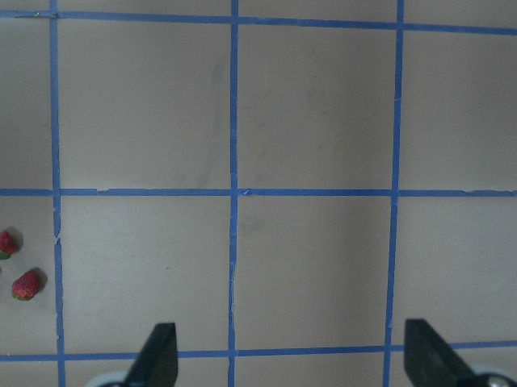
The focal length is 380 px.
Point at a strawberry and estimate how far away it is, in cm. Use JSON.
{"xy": [27, 285], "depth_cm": 49.1}
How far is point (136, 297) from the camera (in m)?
0.527
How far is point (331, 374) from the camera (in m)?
0.556
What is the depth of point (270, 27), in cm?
51.8
